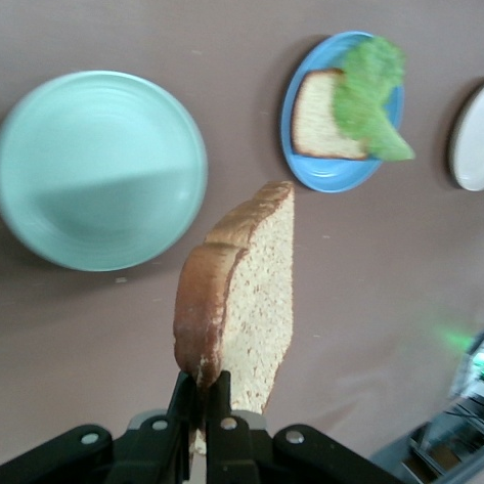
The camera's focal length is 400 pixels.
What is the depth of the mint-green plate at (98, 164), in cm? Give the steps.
Physical size ≈ 19.9 cm
Edges: (98, 71), (98, 270)
Size in pixels = 270 − 71 = 199 px
Depth = focal length × physical size / size in pixels = 400 × 19.9 / 199 = 40.0 cm
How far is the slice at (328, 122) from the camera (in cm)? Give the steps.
Physical size ≈ 10.8 cm
Edges: (328, 70), (328, 158)
Size in pixels = 158 − 70 = 88 px
Depth = focal length × physical size / size in pixels = 400 × 10.8 / 88 = 49.1 cm
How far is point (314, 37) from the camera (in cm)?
47.0
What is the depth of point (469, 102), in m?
0.649
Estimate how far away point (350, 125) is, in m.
0.506
